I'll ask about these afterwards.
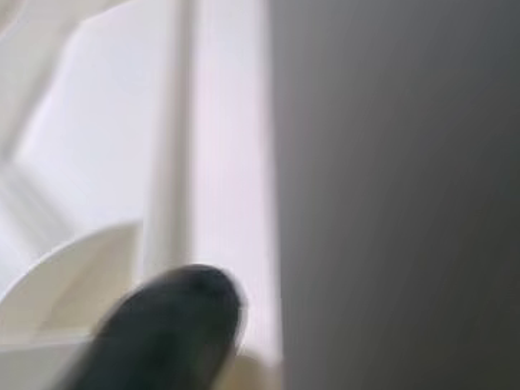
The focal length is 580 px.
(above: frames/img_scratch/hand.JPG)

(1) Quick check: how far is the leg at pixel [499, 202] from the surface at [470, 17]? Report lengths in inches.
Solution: The direct distance between the leg at pixel [499, 202] and the surface at [470, 17] works out to 0.5 inches.
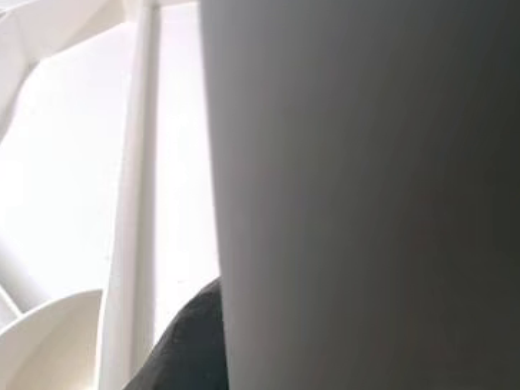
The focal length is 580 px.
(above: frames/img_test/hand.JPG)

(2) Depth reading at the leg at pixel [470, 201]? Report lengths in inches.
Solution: From the lens, the leg at pixel [470, 201] is about 1.8 inches away.
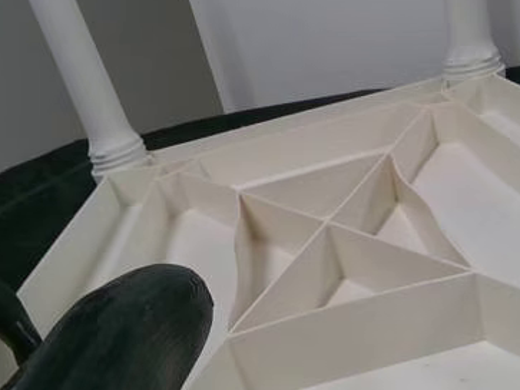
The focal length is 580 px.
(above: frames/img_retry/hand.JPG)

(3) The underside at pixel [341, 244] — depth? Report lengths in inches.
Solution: The underside at pixel [341, 244] sits 11.1 inches from the camera.
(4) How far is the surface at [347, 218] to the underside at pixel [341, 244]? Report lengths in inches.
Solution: The segment joining the surface at [347, 218] and the underside at pixel [341, 244] has a length of 1.3 inches.
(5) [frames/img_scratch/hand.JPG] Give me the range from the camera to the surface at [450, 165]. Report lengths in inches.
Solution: The depth of the surface at [450, 165] is 1.7 inches.
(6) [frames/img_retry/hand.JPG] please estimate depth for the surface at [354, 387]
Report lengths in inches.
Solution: Looking through the camera, the surface at [354, 387] is about 8.8 inches away.
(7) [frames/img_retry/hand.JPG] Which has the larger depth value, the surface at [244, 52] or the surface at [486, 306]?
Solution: Comparing the surface at [244, 52] with the surface at [486, 306], the object at greater depth is the surface at [244, 52].
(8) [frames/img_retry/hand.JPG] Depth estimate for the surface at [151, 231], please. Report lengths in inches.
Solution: The camera is separated from the surface at [151, 231] by 16.7 inches.
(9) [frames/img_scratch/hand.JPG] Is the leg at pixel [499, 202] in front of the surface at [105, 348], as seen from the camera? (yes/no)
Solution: Yes.
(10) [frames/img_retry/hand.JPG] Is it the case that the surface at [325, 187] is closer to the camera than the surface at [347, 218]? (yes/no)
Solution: No.
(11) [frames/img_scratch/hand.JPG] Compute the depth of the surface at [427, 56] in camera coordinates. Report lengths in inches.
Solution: The surface at [427, 56] appears at a camera distance of 1.6 inches.
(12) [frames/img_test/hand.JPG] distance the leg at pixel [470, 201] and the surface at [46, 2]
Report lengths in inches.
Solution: The vector from the leg at pixel [470, 201] to the surface at [46, 2] has a length of 15.3 inches.
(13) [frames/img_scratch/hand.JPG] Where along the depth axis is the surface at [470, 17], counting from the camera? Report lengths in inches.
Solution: Measured from the camera, the surface at [470, 17] is 1.5 inches away.
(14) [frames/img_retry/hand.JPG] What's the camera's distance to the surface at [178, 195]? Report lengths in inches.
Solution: In camera coordinates, the surface at [178, 195] has a depth of 18.0 inches.
